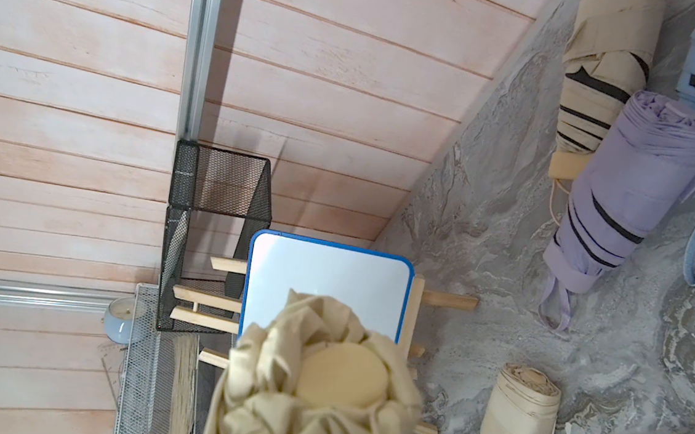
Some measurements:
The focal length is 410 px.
Prompt: Range to the spot at <254, 68> in cm?
Response: It's roughly 55.1 centimeters from the lens.

Prompt: Let me know the depth of the spot at <181, 421>. In cm, please.
Response: 66.7 centimeters.

Prompt: How far is the spot at <254, 68> from the spot at <612, 48> in cm?
Response: Close to 38.3 centimeters.

Prompt: Range to the spot at <53, 234> in cm?
Response: 72.9 centimeters.

